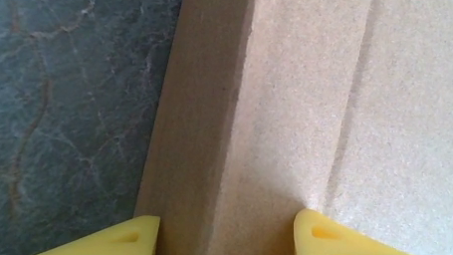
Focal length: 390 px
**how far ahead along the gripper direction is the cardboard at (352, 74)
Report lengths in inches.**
0.7 inches

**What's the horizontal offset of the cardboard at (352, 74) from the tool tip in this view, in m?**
right: 0.032 metres

